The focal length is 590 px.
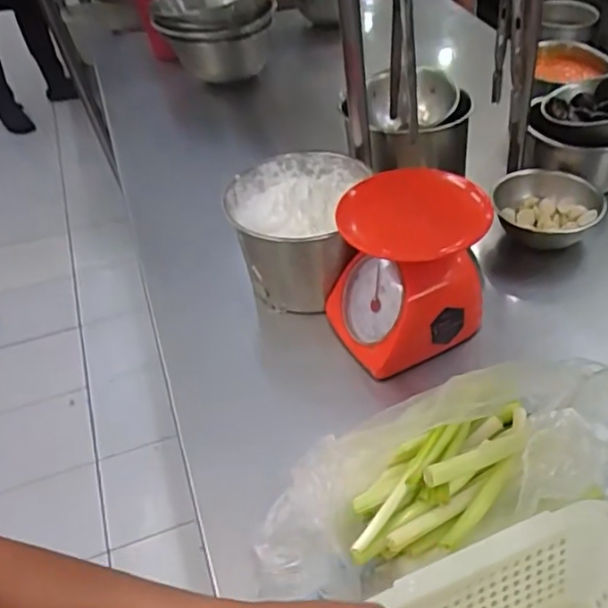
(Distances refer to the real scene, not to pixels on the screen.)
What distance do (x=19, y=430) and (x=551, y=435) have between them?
192.1 centimetres

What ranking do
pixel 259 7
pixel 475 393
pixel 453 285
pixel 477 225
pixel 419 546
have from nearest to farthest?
pixel 419 546 < pixel 475 393 < pixel 477 225 < pixel 453 285 < pixel 259 7

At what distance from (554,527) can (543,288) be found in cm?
47.2

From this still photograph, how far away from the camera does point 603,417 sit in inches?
15.99

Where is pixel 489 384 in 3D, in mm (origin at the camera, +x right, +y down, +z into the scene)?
(167, 72, 502)

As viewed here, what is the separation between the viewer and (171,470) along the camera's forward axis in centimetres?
178.1

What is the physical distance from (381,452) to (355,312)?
27.1 centimetres

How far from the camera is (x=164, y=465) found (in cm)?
179.0

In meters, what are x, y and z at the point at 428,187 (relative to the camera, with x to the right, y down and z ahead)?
(0.144, -0.125, 0.668)

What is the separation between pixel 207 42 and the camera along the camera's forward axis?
129.3 cm

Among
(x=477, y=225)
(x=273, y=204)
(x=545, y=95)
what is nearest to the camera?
(x=477, y=225)

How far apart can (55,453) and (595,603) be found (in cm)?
178.0

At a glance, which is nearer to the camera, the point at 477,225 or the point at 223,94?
the point at 477,225

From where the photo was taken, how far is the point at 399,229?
0.618 metres

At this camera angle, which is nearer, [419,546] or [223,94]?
[419,546]

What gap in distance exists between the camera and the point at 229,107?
1.364 m

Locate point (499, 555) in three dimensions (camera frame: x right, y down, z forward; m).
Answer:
(0.138, 0.178, 0.379)

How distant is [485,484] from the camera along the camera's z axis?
0.458 metres

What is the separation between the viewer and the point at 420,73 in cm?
96.0

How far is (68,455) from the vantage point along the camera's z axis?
1898mm

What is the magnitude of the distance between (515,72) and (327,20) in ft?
2.953

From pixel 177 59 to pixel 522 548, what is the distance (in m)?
1.289

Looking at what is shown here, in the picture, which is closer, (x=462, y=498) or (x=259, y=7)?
(x=462, y=498)
